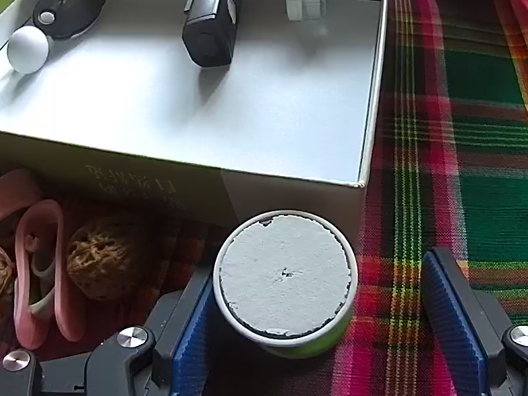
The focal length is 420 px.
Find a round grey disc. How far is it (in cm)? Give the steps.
Location: (284, 272)
Edge pixels: (225, 303), (343, 250)
Size in pixels = sqrt((343 - 225)**2 + (303 - 250)**2) = 129 px
True size ~ 3.0 cm
Depth = focal length * true size / size in pixels = 420 * 3.0 / 129 = 9.8 cm
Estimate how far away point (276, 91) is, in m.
0.173
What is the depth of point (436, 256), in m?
0.111
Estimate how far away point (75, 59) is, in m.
0.192
